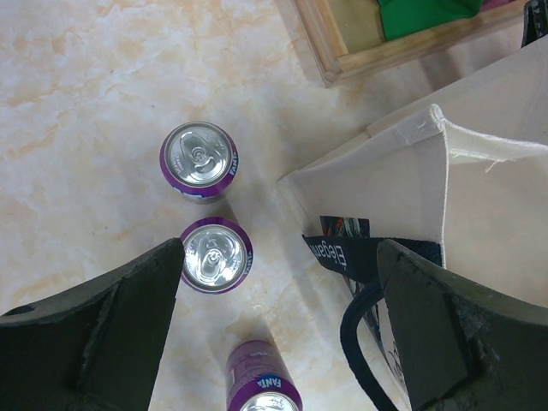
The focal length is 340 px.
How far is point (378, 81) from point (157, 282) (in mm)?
394

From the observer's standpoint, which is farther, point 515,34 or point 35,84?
point 515,34

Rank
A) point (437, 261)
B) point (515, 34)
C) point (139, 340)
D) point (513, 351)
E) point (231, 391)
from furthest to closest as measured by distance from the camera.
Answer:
1. point (515, 34)
2. point (231, 391)
3. point (437, 261)
4. point (139, 340)
5. point (513, 351)

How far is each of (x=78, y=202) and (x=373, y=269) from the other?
0.315 metres

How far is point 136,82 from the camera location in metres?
0.373

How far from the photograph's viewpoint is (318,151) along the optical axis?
405mm

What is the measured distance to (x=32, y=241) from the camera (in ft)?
1.138

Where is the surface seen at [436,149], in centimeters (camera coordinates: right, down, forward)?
(7.1, -2.5, 14.9)

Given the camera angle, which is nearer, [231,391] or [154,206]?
[231,391]

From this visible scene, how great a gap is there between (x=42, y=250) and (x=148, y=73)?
0.733ft

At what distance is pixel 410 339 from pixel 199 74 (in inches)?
14.31

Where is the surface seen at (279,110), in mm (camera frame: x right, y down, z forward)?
(1, -115, 400)

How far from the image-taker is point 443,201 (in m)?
0.146

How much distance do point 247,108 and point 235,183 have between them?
0.090 metres

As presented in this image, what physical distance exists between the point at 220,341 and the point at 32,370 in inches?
13.23

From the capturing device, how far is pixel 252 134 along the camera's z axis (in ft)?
1.287

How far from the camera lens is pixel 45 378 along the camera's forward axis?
0.213 ft

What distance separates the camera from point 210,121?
1.263ft

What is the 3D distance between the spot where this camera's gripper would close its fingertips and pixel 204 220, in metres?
0.141

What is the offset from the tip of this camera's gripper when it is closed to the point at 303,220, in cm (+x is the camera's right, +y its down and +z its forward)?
(2.8, -0.2, 23.8)

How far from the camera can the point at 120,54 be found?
1.220 feet

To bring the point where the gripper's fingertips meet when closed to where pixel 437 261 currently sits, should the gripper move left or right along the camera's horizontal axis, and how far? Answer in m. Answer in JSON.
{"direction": "right", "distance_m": 0.070}

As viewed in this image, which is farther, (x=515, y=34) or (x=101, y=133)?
(x=515, y=34)

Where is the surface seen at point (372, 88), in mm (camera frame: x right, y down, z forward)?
(120, -148, 421)

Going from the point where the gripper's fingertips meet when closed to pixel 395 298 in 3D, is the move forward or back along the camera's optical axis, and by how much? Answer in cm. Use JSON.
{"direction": "back", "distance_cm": 2.2}

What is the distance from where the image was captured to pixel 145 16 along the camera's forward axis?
379 millimetres

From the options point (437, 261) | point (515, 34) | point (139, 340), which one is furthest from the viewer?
point (515, 34)
